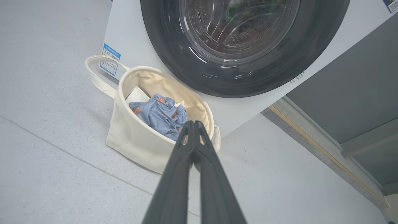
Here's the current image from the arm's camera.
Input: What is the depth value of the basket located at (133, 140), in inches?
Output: 16.9 inches
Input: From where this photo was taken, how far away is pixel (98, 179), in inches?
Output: 16.7 inches
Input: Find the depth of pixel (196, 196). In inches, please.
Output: 21.4 inches
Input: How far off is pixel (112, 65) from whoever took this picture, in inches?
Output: 23.2 inches
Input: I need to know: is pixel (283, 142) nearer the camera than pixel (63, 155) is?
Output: no
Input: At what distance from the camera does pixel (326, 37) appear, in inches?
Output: 13.9 inches
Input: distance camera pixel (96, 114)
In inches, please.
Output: 20.8 inches
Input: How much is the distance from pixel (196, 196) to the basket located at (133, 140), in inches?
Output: 12.1 inches
